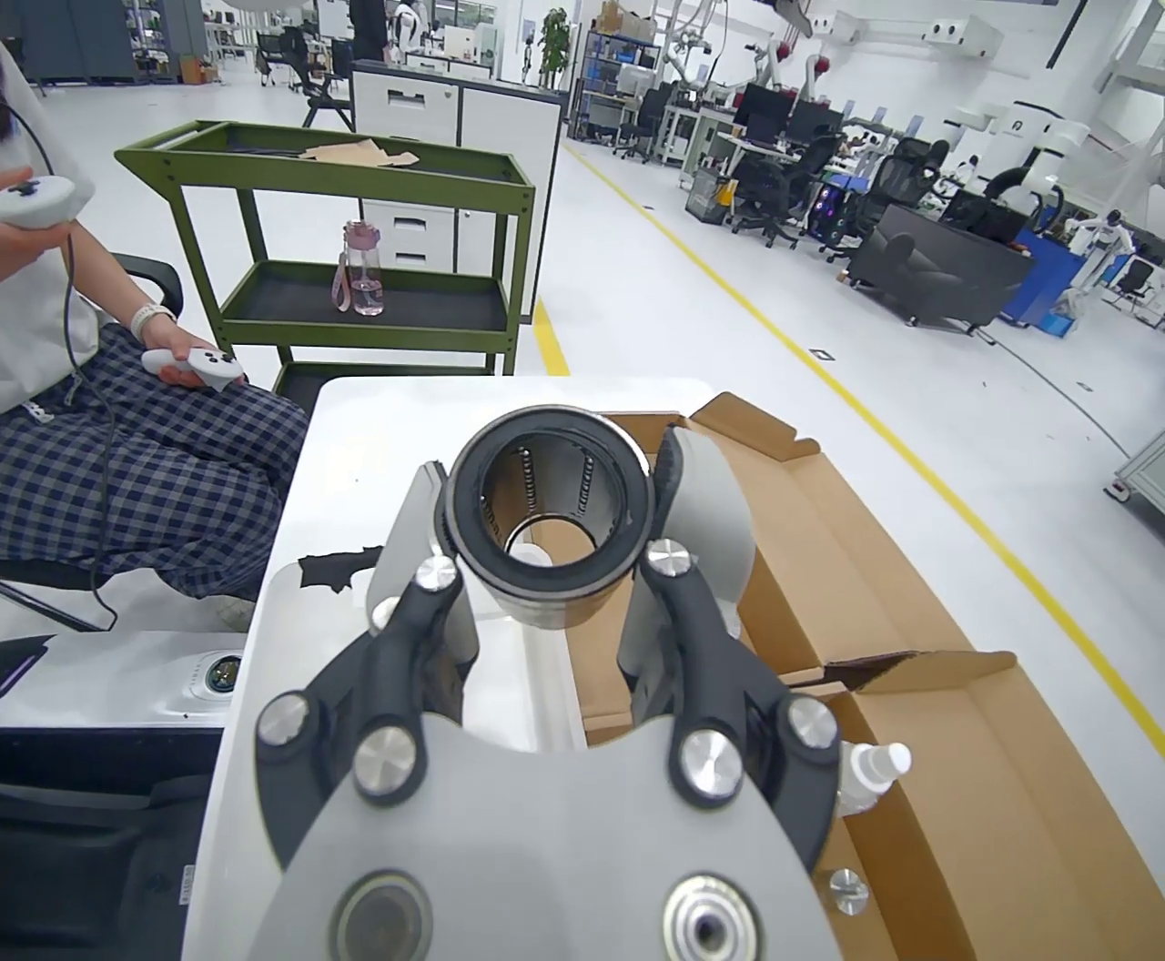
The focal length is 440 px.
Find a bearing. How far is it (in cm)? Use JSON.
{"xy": [556, 597], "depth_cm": 9.6}
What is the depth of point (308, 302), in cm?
109.2
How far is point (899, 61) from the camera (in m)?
4.574
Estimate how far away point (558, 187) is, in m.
3.941
